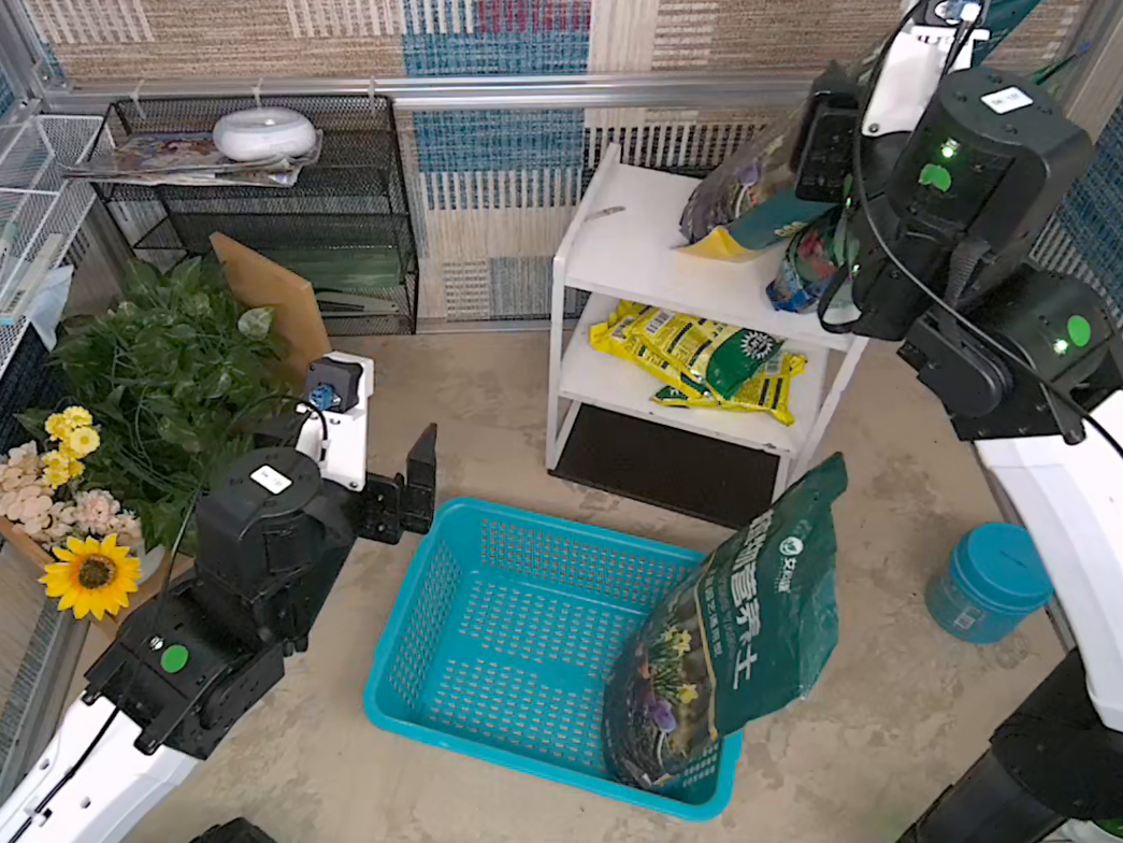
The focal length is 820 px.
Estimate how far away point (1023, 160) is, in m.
0.35
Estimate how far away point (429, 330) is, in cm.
126.5
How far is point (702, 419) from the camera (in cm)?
89.1
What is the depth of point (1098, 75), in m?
0.92
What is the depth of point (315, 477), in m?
0.47
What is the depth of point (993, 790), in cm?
55.3
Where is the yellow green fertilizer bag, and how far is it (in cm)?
(675, 346), 88.6 cm
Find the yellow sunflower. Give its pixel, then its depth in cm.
(89, 577), 71.2 cm
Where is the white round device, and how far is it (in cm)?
(261, 133), 87.8 cm
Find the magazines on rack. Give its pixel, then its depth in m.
(180, 158), 0.915 m
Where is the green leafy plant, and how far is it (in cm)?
(168, 374), 83.8 cm
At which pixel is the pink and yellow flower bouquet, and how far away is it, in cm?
(37, 487), 75.3 cm
